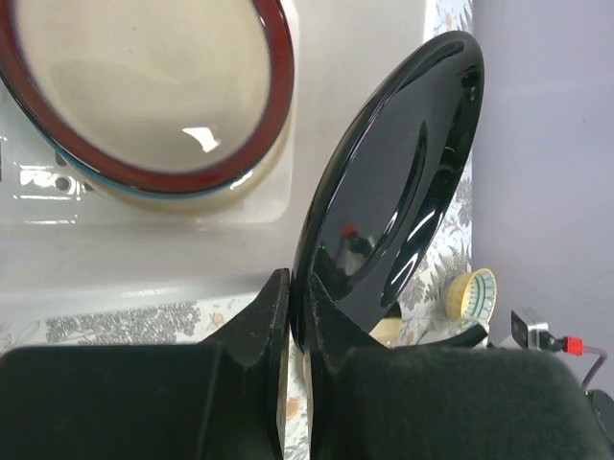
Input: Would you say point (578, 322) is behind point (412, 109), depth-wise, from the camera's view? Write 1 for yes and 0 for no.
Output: 1
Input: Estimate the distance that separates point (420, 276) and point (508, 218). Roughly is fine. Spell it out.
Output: twenty-three centimetres
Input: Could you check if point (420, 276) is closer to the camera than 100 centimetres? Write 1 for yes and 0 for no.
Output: 1
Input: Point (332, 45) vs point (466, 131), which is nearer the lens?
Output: point (466, 131)
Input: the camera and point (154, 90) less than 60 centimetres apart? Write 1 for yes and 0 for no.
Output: 1
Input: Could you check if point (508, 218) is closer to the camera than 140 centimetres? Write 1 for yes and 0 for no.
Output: 1
